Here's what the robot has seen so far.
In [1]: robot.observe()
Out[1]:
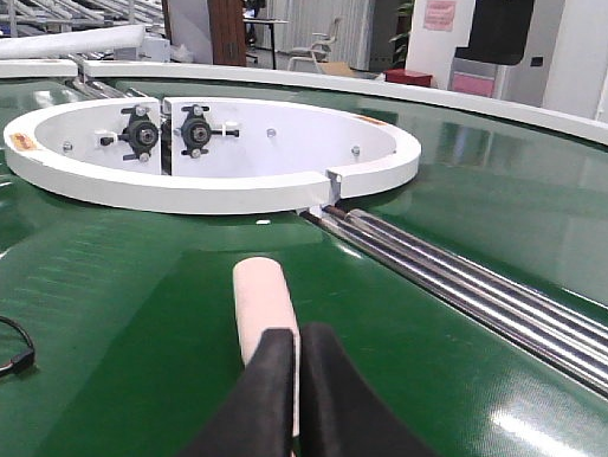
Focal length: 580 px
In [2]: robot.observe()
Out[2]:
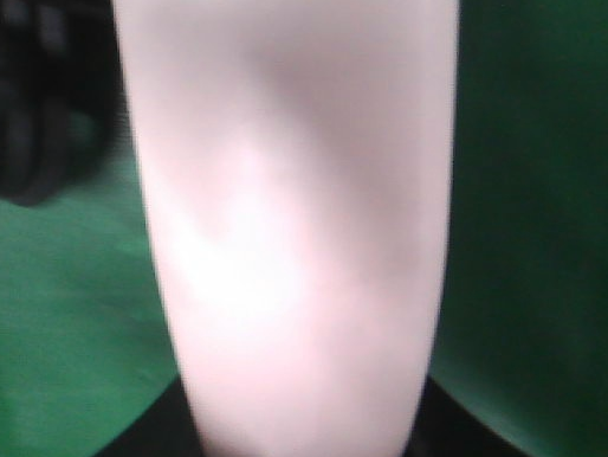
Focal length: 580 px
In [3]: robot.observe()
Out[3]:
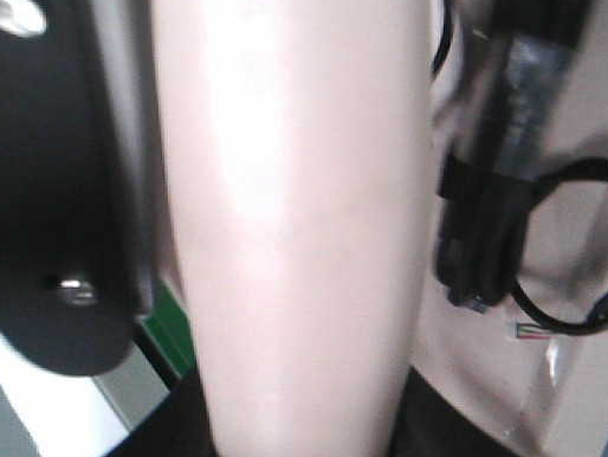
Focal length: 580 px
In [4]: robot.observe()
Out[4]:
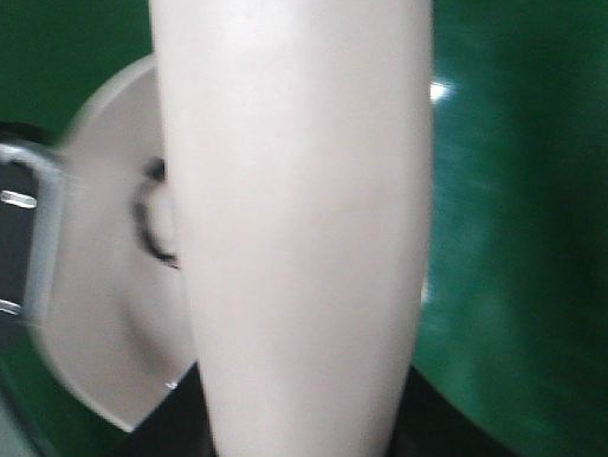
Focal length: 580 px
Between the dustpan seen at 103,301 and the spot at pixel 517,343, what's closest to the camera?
Going with the spot at pixel 517,343.
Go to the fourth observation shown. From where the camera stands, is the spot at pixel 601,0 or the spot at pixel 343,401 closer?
That would be the spot at pixel 343,401.
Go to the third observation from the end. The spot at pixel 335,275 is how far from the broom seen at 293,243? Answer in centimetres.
I'd say 0.7 cm.
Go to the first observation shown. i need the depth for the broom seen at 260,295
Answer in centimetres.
It's 40.1 cm away.
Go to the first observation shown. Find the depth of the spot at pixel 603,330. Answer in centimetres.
Estimated at 51.6 cm.
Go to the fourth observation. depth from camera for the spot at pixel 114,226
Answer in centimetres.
It's roughly 37.1 cm from the lens.
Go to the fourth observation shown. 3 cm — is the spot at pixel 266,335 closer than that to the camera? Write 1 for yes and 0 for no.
0
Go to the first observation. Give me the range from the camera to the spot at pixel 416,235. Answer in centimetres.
Depth: 69.8 cm.
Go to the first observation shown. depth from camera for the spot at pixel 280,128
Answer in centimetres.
It's roughly 120.7 cm from the lens.
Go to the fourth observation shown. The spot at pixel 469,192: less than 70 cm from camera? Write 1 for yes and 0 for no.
1
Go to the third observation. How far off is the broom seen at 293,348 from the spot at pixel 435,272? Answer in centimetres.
Around 15.2 cm.
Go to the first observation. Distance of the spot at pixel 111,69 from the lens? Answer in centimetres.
Estimated at 156.7 cm.
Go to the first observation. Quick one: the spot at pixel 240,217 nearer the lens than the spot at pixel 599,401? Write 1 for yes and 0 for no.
0
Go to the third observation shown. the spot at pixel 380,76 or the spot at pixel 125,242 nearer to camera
The spot at pixel 380,76 is nearer.
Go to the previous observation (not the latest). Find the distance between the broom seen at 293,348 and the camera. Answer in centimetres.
It's about 7.8 cm away.
